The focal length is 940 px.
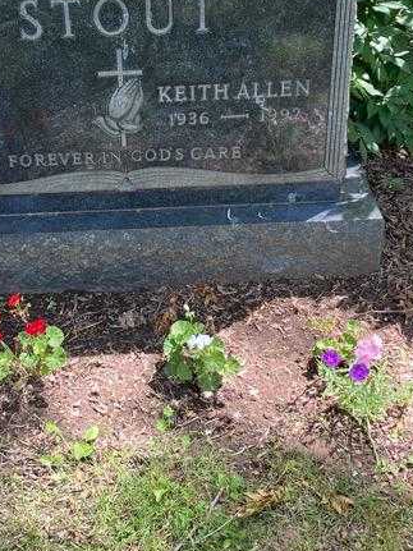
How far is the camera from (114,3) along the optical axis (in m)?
3.39

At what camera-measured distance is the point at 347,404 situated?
11.0 ft

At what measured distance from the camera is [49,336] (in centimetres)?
352

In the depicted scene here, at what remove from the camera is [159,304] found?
149 inches

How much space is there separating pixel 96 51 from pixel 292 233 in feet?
3.52

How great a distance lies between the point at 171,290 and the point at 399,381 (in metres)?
0.96

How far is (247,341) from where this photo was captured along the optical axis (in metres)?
3.63

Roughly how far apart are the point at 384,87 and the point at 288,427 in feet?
6.17

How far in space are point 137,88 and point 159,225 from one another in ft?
1.83

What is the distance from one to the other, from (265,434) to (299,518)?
0.34 m

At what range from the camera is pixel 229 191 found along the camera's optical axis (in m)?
3.86

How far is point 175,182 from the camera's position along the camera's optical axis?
380 centimetres

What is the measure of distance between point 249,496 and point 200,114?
1.46 meters

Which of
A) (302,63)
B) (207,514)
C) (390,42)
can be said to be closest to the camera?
(207,514)

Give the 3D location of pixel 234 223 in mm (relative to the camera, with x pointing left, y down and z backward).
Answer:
(-112, -214, -3784)

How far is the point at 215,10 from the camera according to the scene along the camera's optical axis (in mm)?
3442

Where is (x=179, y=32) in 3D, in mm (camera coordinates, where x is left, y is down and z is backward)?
(100, -923, -3482)

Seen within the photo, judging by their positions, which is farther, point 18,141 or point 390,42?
point 390,42

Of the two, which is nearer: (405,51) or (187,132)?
(187,132)

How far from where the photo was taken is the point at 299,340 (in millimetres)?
3645

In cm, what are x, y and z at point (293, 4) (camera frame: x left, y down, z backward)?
(-33, -102, -345)

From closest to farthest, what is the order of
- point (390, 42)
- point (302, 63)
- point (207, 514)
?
1. point (207, 514)
2. point (302, 63)
3. point (390, 42)

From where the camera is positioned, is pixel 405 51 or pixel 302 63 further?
pixel 405 51
